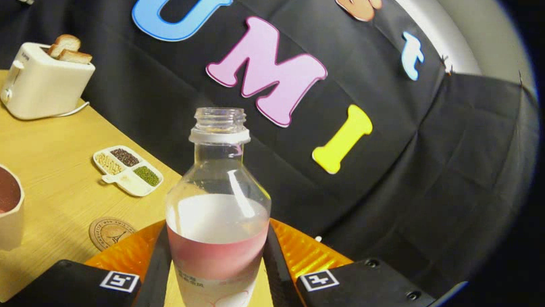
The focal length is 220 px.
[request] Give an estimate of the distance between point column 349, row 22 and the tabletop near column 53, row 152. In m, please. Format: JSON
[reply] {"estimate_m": 1.082}
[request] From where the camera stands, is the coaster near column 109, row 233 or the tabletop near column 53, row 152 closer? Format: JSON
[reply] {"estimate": "coaster"}
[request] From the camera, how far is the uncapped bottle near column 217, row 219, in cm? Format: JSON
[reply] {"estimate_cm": 10.1}
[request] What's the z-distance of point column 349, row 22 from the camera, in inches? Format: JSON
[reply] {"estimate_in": 28.3}
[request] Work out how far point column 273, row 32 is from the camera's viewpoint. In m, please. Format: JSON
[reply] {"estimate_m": 0.660}
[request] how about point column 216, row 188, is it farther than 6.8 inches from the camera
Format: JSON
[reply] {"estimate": false}
